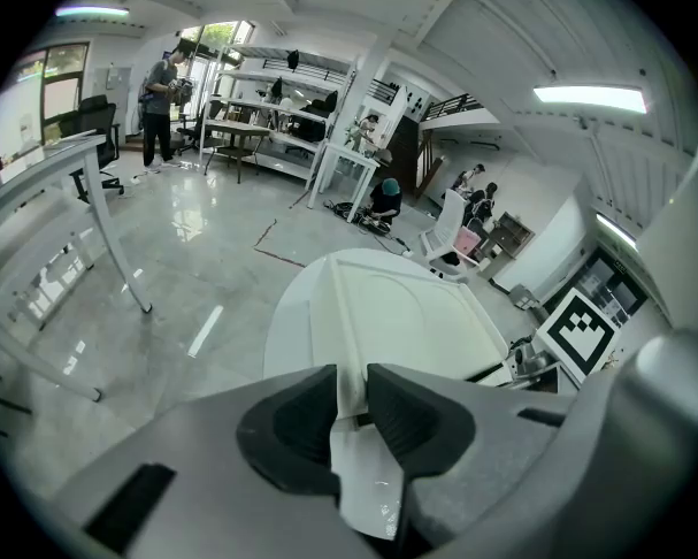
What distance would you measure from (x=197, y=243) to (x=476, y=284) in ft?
12.359

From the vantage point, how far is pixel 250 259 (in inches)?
43.05

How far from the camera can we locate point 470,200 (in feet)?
9.173

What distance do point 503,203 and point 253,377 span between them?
203.43 inches

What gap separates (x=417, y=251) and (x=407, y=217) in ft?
3.971

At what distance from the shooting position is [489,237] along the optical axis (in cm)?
315.3

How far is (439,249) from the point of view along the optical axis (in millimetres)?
1193

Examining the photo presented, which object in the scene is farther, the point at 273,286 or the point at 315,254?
the point at 315,254

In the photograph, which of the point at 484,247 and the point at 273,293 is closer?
the point at 273,293

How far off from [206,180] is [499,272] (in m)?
5.204

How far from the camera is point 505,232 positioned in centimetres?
293.8

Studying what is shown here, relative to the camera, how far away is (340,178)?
2.865 m

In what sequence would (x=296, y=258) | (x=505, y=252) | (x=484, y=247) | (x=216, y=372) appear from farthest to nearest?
(x=484, y=247) → (x=505, y=252) → (x=296, y=258) → (x=216, y=372)

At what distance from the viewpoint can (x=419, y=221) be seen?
10.716 ft

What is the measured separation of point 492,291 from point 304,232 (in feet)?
11.706

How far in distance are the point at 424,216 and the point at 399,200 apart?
1361 millimetres

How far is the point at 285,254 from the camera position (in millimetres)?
1275

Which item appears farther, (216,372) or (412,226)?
(412,226)

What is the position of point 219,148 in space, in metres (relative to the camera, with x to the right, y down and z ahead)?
(-1.628, -1.645, 1.569)

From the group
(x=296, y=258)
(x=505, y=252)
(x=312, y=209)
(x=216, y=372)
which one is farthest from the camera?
(x=505, y=252)

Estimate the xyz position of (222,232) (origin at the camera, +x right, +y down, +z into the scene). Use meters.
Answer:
(-0.981, -0.364, 1.155)

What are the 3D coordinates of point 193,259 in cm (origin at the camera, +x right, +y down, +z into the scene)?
(-99.6, -13.1, 89.5)

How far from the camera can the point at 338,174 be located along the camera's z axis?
2.831 metres
